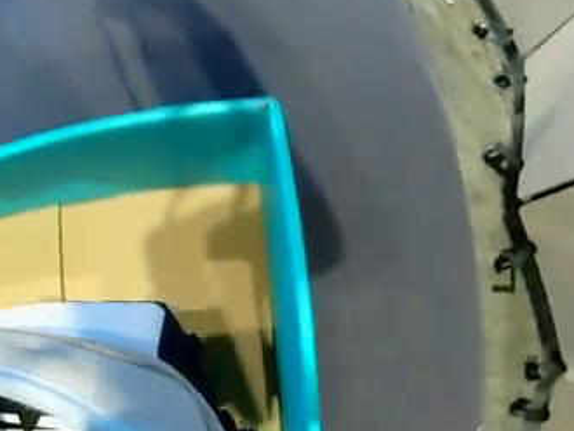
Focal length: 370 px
Depth reading at pixel (x=338, y=16), in cm? Roughly is fine.
=> That's 45 cm.
Is pixel (x=298, y=70) less than 20 cm away from where the picture was taken? Reply YES or NO.
=> NO
How far does pixel (x=301, y=30) lie from the point of view of this shot, in cm? Roughly is fine.
=> 43 cm.
Checking: how far is pixel (x=251, y=329) from my camera right now, in cm? Roughly is fine.
=> 33 cm from the camera.
What is the Euclidean distance between pixel (x=251, y=329) and pixel (x=68, y=134), in cm? Roughly is fine.
=> Somewhere around 23 cm.
